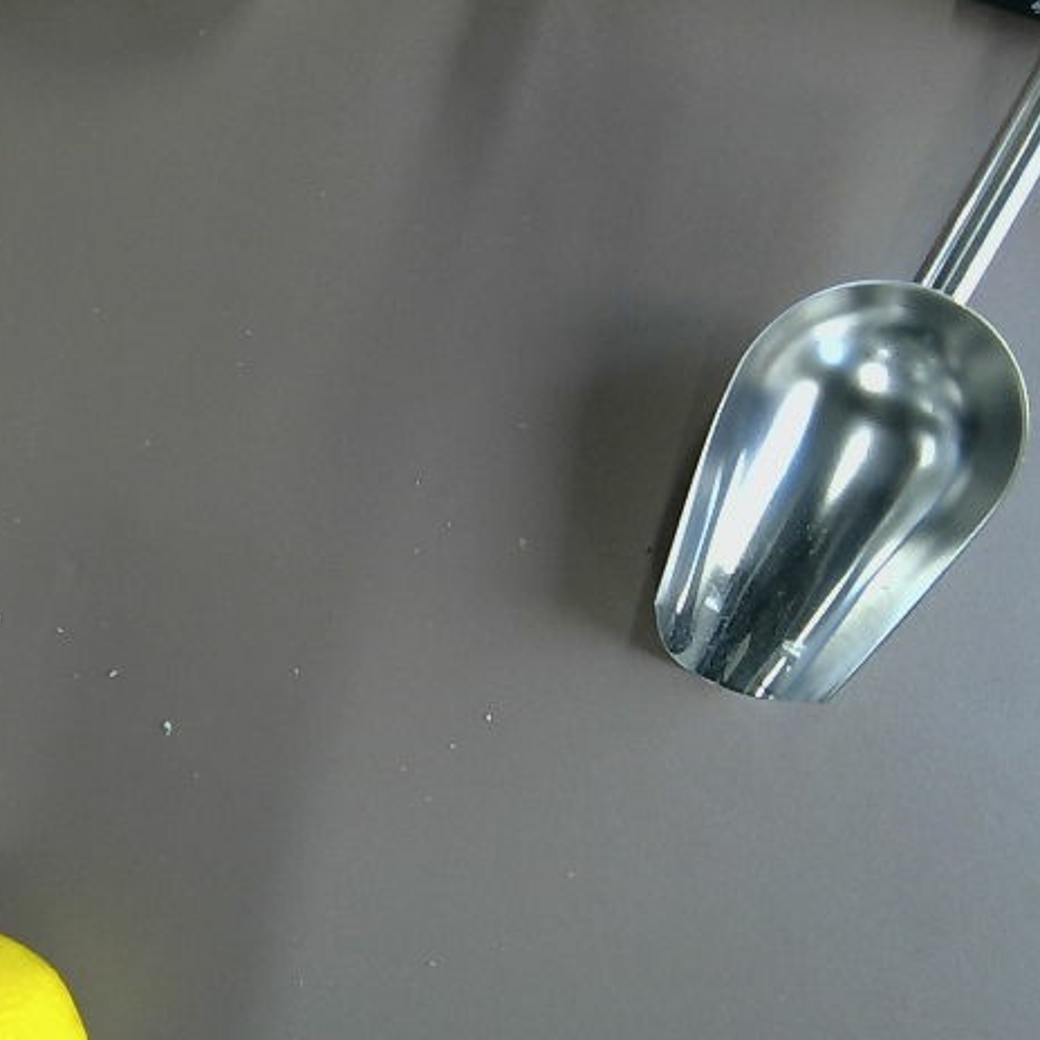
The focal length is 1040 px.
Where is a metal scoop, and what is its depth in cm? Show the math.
Position in the image: (870, 424)
Edge pixels: (813, 295), (1016, 464)
Apparent size = √((1016 − 813)² + (464 − 295)²) = 264 px
Actual size ≈ 8.7 cm
Distance = focal length × actual size ÷ apparent size = 1040 × 8.7 ÷ 264 = 34.3 cm
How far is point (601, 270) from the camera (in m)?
0.384
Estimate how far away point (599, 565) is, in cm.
37.6
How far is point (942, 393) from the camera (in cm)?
35.0
